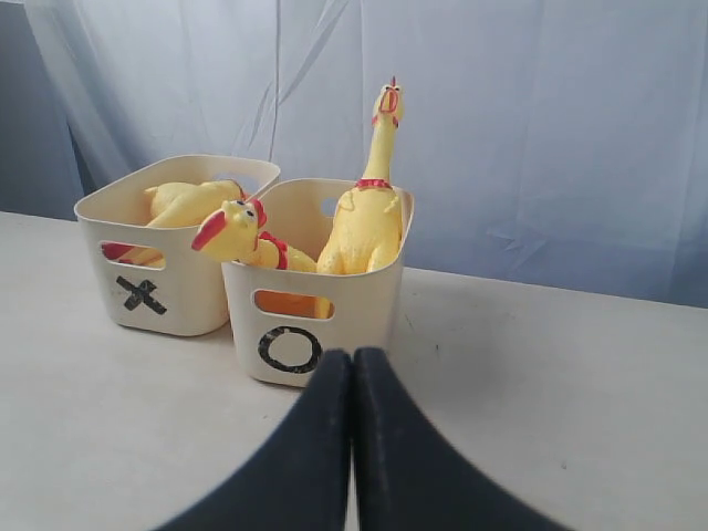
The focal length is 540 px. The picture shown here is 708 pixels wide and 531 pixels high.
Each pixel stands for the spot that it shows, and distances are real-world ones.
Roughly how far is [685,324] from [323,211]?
18.45 inches

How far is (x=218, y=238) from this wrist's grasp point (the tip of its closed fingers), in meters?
0.30

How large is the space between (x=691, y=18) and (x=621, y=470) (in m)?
0.55

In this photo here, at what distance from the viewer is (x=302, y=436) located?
0.266ft

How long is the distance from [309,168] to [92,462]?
58.0cm

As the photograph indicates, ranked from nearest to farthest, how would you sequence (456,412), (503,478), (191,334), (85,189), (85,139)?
1. (503,478)
2. (456,412)
3. (191,334)
4. (85,139)
5. (85,189)

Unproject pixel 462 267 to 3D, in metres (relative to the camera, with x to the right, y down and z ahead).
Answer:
(0.189, 0.043, 0.928)

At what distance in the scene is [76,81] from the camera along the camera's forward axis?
107.4 centimetres

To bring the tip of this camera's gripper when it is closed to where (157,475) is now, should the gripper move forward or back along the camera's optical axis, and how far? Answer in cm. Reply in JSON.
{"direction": "forward", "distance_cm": 34.4}

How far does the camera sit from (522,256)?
886 millimetres

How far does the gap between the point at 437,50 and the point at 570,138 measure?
0.750 ft

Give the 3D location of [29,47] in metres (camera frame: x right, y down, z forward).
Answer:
(-0.664, -0.401, 1.131)

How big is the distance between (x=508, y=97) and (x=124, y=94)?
681mm

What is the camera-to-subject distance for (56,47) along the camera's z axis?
1.04 m

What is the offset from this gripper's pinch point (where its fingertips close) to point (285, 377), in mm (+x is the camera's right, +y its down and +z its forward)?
(-69, 104, 432)

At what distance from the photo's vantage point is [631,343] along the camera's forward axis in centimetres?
63.5

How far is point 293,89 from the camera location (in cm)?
88.1

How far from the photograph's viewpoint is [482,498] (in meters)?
0.06

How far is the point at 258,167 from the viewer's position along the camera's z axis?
2.555ft

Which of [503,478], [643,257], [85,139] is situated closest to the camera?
[503,478]

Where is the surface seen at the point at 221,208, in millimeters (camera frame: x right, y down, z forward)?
(-96, -25, 400)

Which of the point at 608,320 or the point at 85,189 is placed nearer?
the point at 608,320

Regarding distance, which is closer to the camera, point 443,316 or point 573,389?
point 573,389

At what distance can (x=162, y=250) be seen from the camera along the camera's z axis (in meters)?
0.57

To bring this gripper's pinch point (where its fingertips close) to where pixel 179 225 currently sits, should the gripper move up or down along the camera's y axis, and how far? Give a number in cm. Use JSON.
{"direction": "up", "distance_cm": 5.4}

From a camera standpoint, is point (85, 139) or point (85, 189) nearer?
point (85, 139)

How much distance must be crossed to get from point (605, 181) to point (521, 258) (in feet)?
0.57
